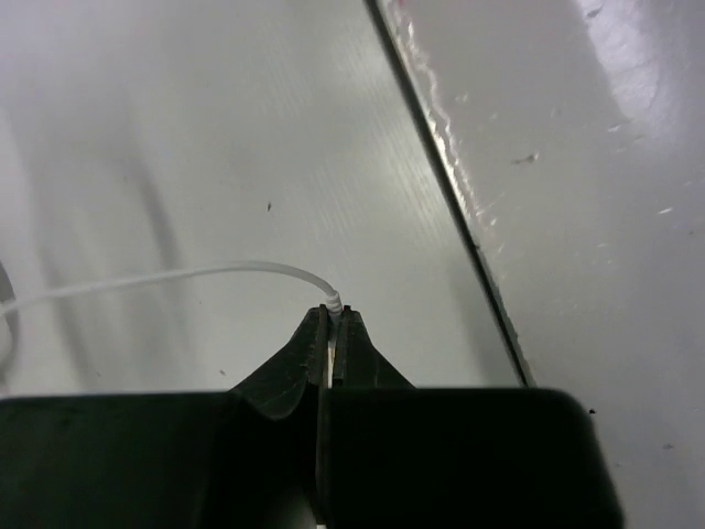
Query: Seen from the camera, which is farther off, the point at (55,353) or the point at (364,35)?
Result: The more distant is the point at (55,353).
Query: Guess how far the point at (331,103) is from the lens. (Unit: centimetres)
Result: The point at (331,103) sits about 29 centimetres away.
Query: Is the point at (369,97) or is the point at (683,79) the farther one from the camera?
Result: The point at (369,97).
